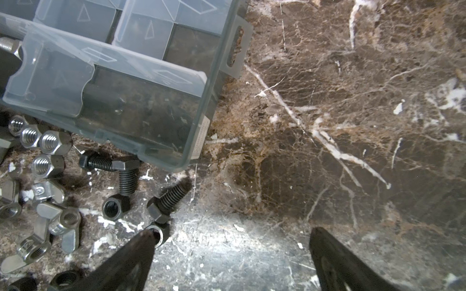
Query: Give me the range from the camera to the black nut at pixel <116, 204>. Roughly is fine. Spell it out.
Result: Seventeen centimetres
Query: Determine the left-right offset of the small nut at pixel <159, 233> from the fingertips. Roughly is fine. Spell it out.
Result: Seven centimetres left
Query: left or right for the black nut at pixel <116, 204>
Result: Left
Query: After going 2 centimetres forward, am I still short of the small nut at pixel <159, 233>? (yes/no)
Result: Yes
